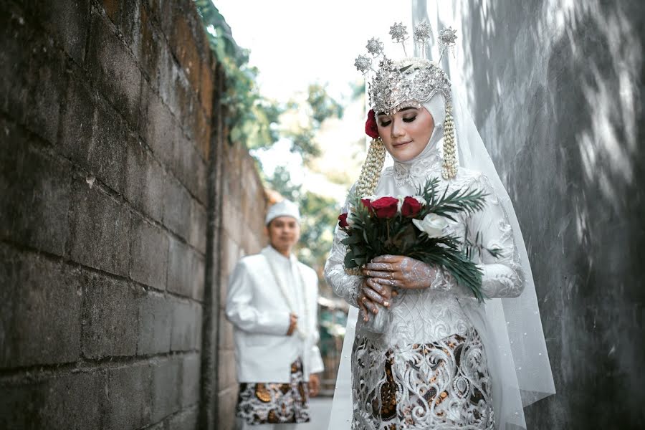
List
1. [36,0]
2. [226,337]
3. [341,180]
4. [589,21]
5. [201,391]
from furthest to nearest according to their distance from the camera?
[341,180] → [226,337] → [201,391] → [589,21] → [36,0]

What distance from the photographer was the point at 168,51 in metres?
4.12

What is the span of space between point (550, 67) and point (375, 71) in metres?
0.83

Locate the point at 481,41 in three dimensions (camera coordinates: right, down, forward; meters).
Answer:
(1.02, -1.12, 4.32)

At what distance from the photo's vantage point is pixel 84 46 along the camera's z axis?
2633 mm

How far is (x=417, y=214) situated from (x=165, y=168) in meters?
2.12

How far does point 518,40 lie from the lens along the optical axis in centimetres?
360

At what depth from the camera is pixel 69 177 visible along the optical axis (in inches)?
97.2

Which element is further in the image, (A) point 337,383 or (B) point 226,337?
(B) point 226,337

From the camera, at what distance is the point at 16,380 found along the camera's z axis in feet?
6.79

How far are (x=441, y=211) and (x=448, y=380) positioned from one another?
60 cm

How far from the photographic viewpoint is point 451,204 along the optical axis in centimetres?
261

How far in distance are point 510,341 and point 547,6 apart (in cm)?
156

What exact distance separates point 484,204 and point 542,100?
2.94 ft

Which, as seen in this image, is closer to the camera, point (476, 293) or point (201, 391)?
point (476, 293)

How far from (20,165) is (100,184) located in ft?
2.50

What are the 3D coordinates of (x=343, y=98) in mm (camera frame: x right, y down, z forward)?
(386, -2125, 12273)

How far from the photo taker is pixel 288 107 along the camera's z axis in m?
8.20

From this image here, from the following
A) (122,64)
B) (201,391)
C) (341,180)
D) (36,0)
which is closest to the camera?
(36,0)

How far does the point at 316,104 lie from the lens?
381 inches

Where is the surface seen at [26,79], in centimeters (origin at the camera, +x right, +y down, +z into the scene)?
(-93, -42, 211)

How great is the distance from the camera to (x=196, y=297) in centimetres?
538

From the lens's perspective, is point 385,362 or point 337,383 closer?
point 385,362
